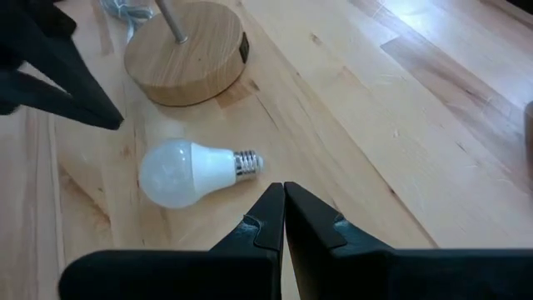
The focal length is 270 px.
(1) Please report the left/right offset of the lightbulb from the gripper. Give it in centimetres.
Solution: 7.1cm to the left
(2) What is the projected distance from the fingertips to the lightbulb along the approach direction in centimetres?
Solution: roughly 9.4cm
